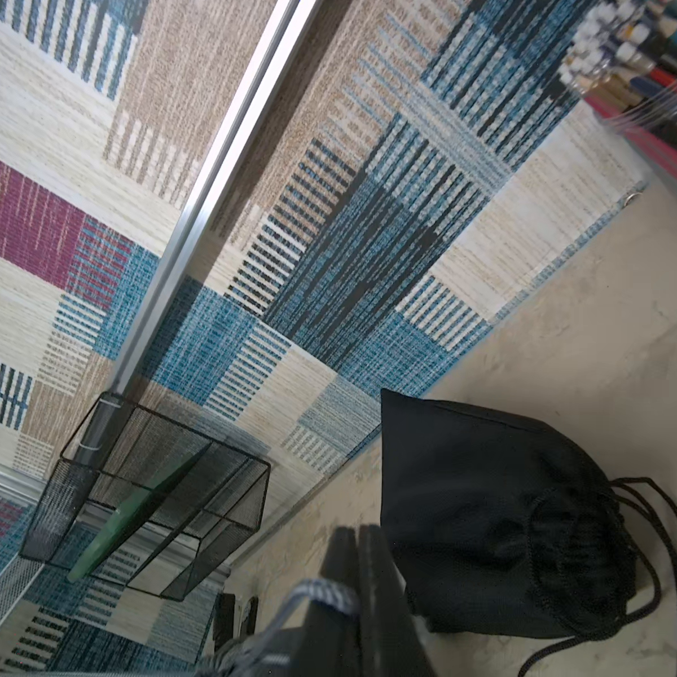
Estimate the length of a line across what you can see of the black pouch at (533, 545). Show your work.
Physical size ≈ 13.8 cm
Edges: (490, 633), (581, 449)
Size in the image = sqrt((581 - 490)^2 + (633 - 449)^2) = 205 px
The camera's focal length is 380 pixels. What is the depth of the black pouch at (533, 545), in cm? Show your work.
Depth = focal length * physical size / size in the image = 380 * 13.8 / 205 = 25.6 cm
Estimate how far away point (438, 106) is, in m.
0.41
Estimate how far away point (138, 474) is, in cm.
77.5
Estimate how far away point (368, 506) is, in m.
0.54
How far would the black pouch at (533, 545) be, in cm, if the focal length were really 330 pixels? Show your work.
Depth = focal length * physical size / size in the image = 330 * 13.8 / 205 = 22.2 cm
